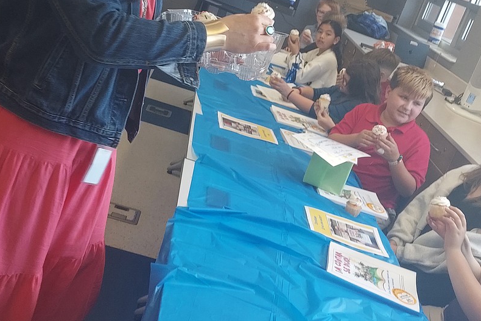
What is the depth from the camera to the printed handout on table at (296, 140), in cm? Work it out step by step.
Opposite edges: (280, 133), (312, 147)
Actual size parallel to the image plane: about 15.1 cm
Size in the image = sqrt((312 - 280)^2 + (147 - 133)^2) = 35 px
Focal length: about 560 px
Distance = focal length * actual size / size in the image = 560 * 15.1 / 35 = 241.6 cm
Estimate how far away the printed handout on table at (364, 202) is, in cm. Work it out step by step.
Opposite edges: (317, 189), (386, 224)
Actual size parallel to the image plane: about 28.4 cm
Size in the image = sqrt((386 - 317)^2 + (224 - 189)^2) = 77 px
Distance = focal length * actual size / size in the image = 560 * 28.4 / 77 = 206.5 cm
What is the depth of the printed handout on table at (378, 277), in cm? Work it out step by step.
Opposite edges: (327, 253), (417, 294)
Actual size parallel to the image plane: about 27.3 cm
Size in the image = sqrt((417 - 327)^2 + (294 - 253)^2) = 99 px
Distance = focal length * actual size / size in the image = 560 * 27.3 / 99 = 154.4 cm
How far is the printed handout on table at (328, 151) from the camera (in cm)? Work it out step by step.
Opposite edges: (296, 136), (357, 160)
Actual size parallel to the image plane: about 23.9 cm
Size in the image = sqrt((357 - 296)^2 + (160 - 136)^2) = 66 px
Distance = focal length * actual size / size in the image = 560 * 23.9 / 66 = 202.8 cm
